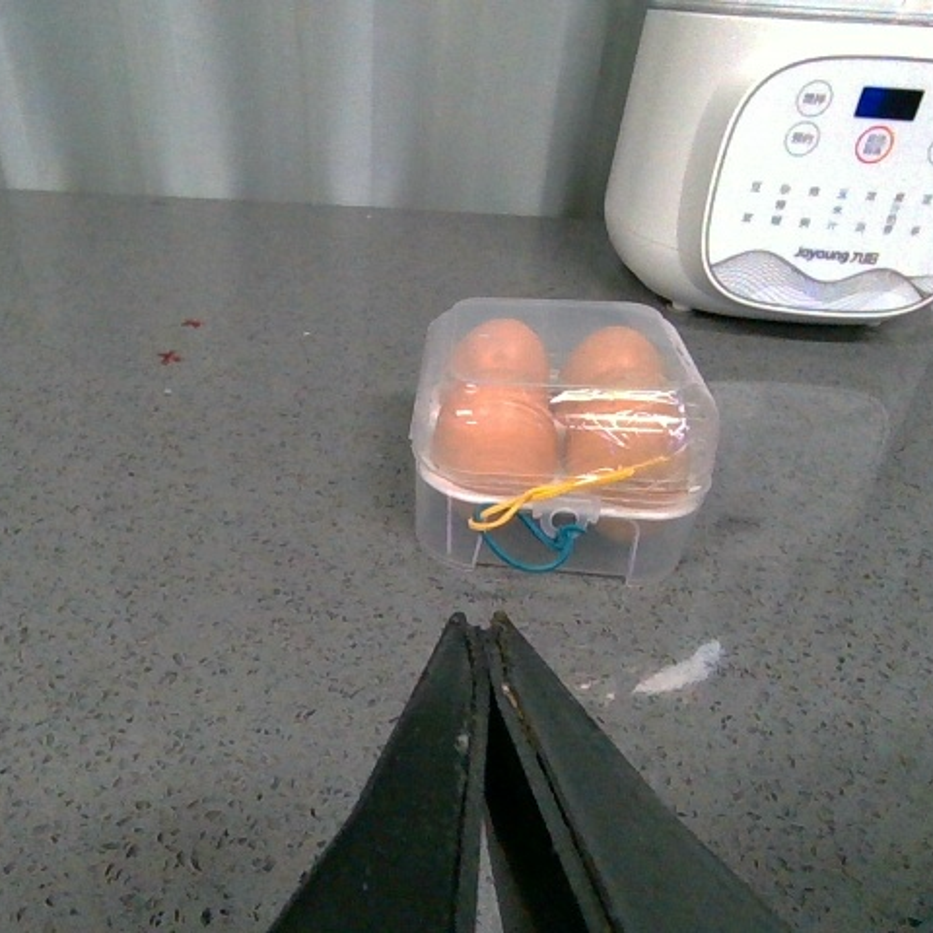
[request] Would you mind estimating how wide the egg seen at 496,438 is? Tell me briefly.
[reply] The width across the egg seen at 496,438 works out to 40 millimetres.
[request] what is distance of the egg seen at 496,438 to the camera
Tell me briefly.
[reply] The z-distance from the camera to the egg seen at 496,438 is 246 millimetres.
